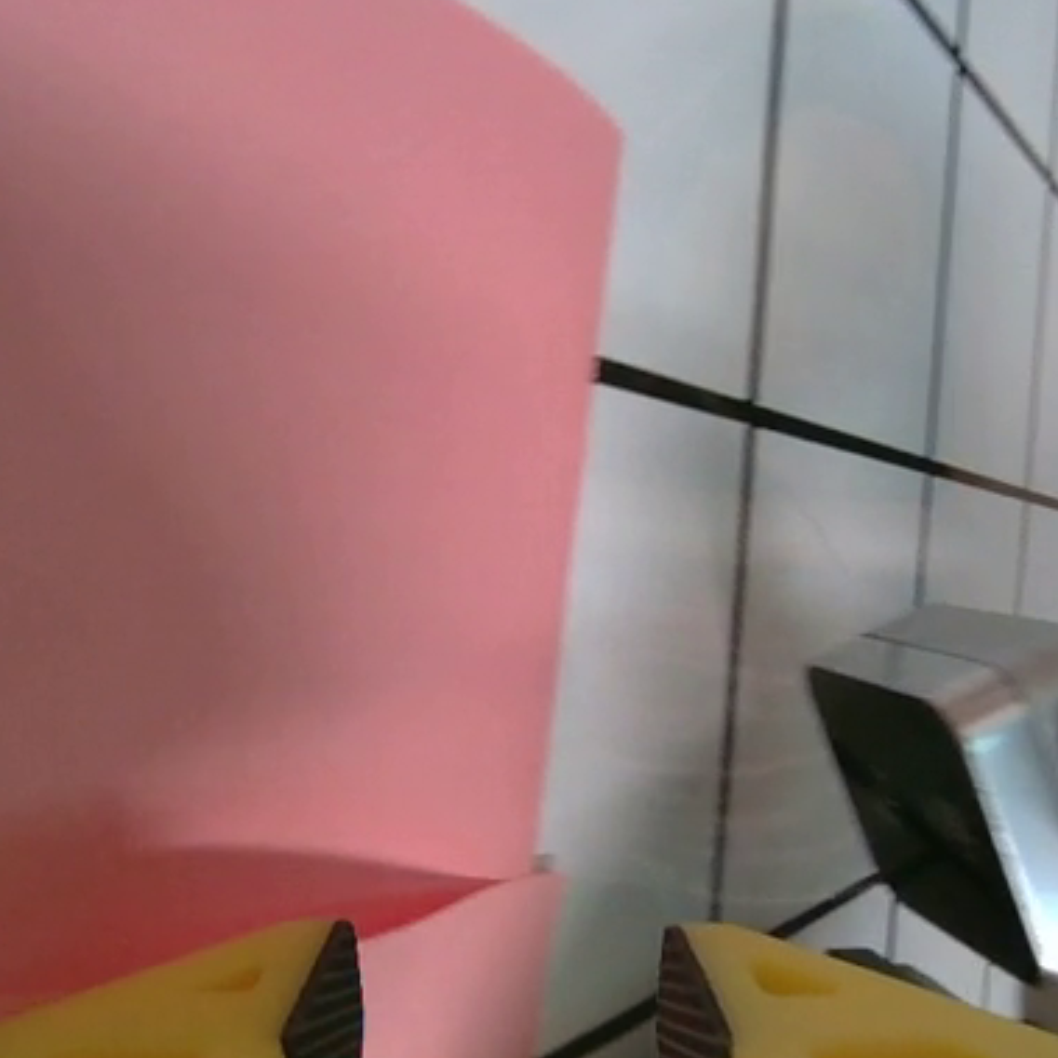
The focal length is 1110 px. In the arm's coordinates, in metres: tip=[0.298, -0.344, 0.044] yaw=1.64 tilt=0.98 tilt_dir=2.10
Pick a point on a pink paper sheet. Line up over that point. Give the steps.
Pink paper sheet: pixel (160, 548)
Where the gripper would land: (252, 886)
Error right in the picture ≈ -0.011 m
Error up in the picture ≈ 0.035 m
Picture right, in the arm's axes = (cos(yaw), sin(yaw)) = (cos(1.64), sin(1.64)) = (-0.069, 0.998)
Picture up, in the arm's axes = (-sin(yaw), cos(yaw)) = (-0.998, -0.069)
Move = error right × picture right + error up × picture up = -0.011 × (-0.069, 0.998) + 0.035 × (-0.998, -0.069) = (-0.034, -0.013) m
Goal = tip + move = (0.298, -0.344) + (-0.034, -0.013) = (0.264, -0.357) m
Length of the move = √((-0.034)² + (-0.013)²) = 0.036 m
Lined up before the move (within 0.02 m)? 0.036 ≥ 0.02, so no
